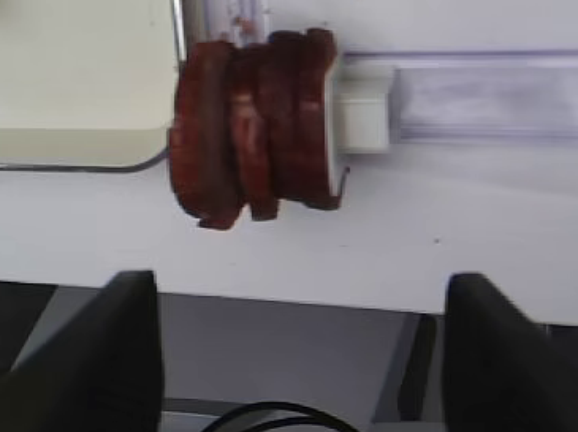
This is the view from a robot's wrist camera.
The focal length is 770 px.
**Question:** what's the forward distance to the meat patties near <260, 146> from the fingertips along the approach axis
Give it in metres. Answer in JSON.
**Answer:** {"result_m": 0.121}

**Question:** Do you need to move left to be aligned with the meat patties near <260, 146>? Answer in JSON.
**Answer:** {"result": true}

